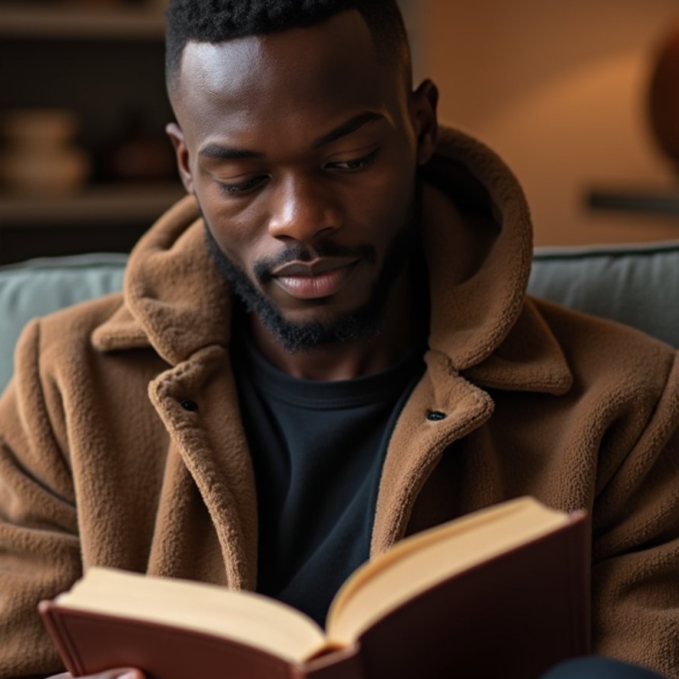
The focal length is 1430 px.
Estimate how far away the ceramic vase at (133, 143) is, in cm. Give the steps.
Edge pixels: (98, 156), (175, 157)
Physical size ≈ 15.9 cm
Size in the image = √((175 - 98)² + (157 - 156)²) = 77 px
Distance from the camera = focal length × physical size / size in the image = 1430 × 15.9 / 77 = 295.3 cm
